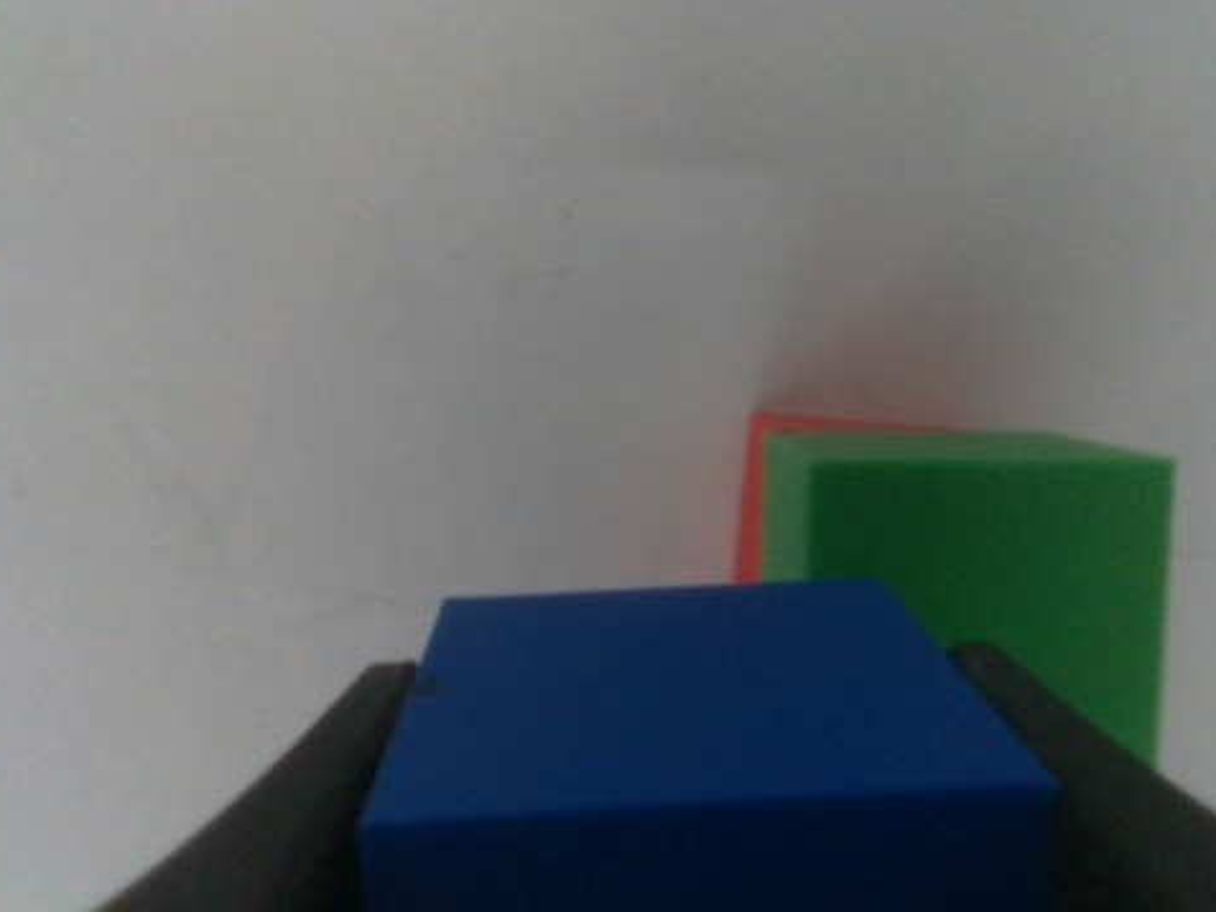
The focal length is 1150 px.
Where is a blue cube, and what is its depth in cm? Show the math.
Position in the image: (687, 747)
Edge pixels: (391, 746), (1020, 746)
Size in the image = 1020 - 391 = 629 px
Actual size ≈ 5.3 cm
Depth = focal length × actual size / size in the image = 1150 × 5.3 / 629 = 9.7 cm
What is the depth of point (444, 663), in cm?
11.9
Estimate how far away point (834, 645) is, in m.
0.123
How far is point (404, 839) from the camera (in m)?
0.087
